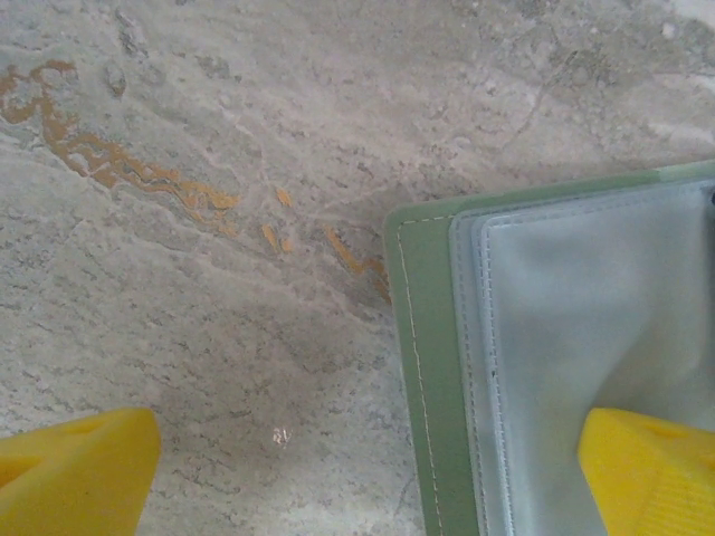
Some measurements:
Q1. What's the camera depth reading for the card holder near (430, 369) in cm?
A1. 10.0 centimeters

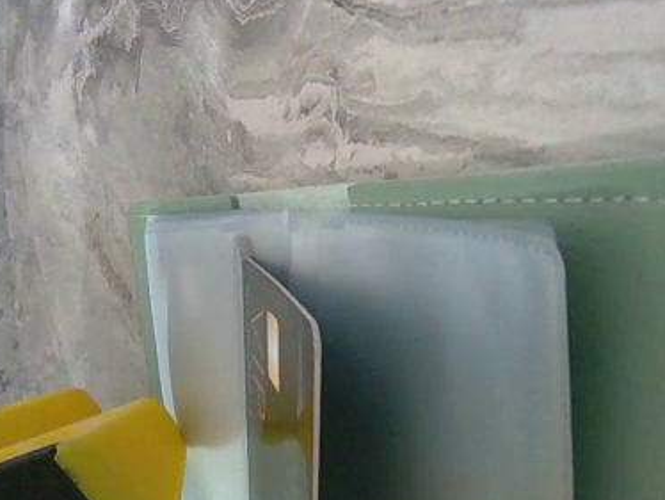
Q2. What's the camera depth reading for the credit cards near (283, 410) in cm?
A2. 10.5 centimeters

